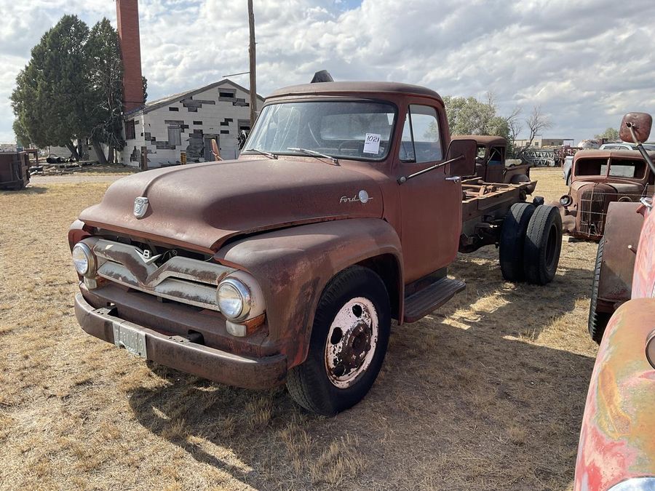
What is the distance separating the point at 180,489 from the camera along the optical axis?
253 centimetres

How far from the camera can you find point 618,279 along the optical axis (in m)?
3.62

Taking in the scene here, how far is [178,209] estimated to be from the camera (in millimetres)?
2791

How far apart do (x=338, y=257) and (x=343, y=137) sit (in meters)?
1.32

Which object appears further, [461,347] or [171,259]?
[461,347]

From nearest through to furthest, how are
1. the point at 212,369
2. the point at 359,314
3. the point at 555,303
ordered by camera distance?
the point at 212,369, the point at 359,314, the point at 555,303

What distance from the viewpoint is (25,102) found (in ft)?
111

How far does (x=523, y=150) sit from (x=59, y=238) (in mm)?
35398

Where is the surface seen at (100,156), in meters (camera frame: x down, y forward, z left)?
(-6.05, 34.41, 15.46)

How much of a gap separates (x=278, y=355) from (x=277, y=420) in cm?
84

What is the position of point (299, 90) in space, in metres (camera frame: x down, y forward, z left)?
(-1.25, 4.05, 0.23)

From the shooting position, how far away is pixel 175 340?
8.86 ft

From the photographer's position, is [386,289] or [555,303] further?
[555,303]

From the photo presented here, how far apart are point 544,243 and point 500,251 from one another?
0.52 m

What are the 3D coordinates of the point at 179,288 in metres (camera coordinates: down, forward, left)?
(0.24, 2.77, 0.81)

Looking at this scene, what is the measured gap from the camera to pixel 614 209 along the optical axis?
158 inches

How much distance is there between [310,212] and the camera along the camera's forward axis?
3.07 m

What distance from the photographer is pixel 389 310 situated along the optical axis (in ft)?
11.1

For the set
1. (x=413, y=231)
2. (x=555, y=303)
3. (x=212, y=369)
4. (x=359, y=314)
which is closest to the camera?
(x=212, y=369)

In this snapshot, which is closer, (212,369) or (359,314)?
(212,369)

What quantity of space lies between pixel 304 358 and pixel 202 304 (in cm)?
61

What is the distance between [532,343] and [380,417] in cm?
196

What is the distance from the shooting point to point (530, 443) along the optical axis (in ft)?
9.66
